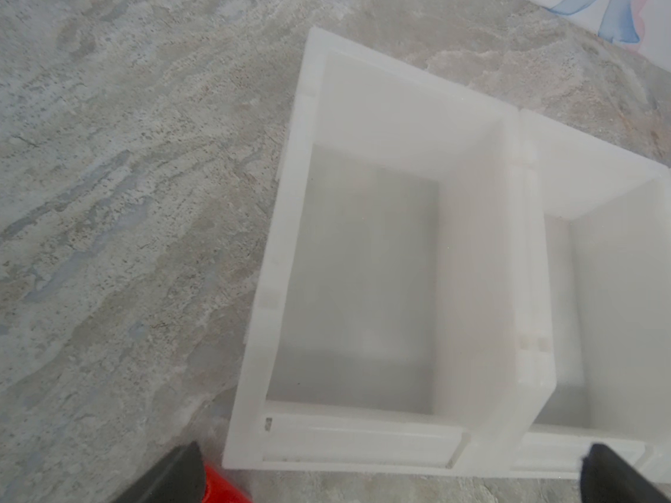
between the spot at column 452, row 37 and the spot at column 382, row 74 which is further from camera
The spot at column 452, row 37.
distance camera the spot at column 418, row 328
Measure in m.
0.240m.
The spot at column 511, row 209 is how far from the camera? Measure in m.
0.190m.
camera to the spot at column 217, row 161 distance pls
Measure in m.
0.243m.
